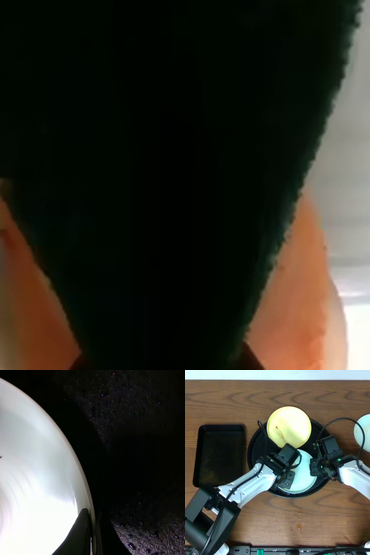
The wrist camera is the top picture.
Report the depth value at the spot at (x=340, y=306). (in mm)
114
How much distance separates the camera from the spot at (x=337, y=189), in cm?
10.8
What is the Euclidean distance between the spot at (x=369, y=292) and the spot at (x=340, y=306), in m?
0.005
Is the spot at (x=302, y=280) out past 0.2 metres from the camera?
no
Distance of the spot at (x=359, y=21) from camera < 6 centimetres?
no
